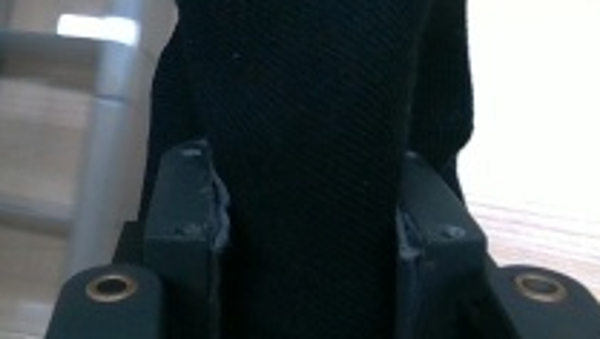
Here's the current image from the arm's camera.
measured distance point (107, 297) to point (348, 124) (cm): 3.4
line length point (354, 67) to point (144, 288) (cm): 3.5
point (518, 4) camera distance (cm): 23.6
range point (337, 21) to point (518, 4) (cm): 18.5
